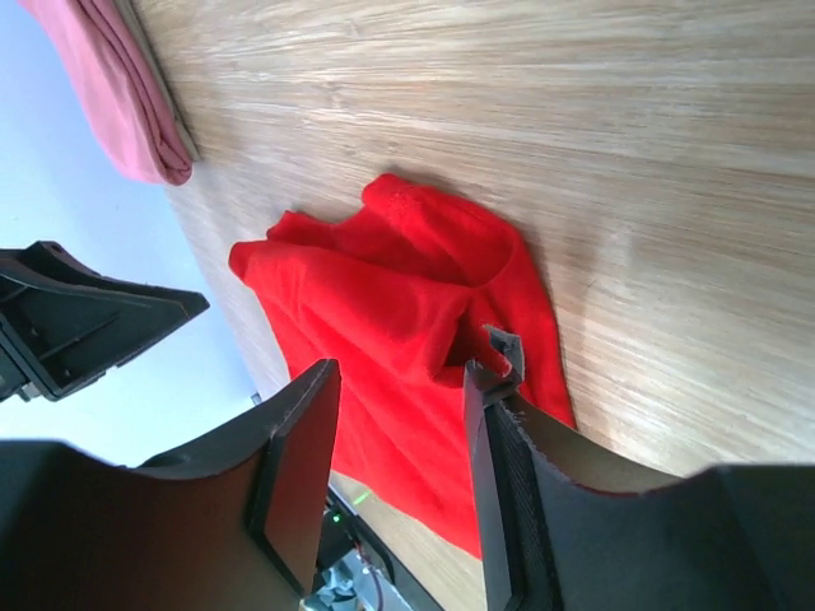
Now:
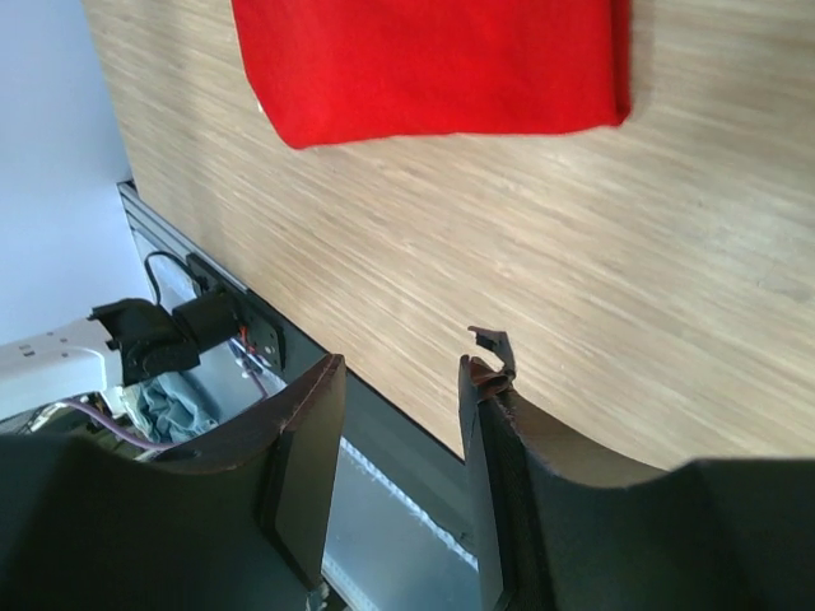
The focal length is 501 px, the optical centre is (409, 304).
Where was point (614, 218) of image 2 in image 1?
out of view
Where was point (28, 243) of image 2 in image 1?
hidden
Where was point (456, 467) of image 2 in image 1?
out of view
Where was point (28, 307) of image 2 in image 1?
hidden
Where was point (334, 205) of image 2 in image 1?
hidden
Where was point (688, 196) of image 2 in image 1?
out of view
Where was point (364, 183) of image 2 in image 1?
hidden
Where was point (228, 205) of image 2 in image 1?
hidden
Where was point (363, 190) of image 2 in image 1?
hidden
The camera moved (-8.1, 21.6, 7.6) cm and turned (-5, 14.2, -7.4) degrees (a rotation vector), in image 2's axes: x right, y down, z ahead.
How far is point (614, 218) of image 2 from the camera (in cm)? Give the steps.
Same point in image 1: out of view, so can't triangulate
Estimated depth: about 22.9 cm
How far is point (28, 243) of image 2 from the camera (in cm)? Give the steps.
Same point in image 1: hidden, so can't triangulate
Estimated depth: about 68.9 cm
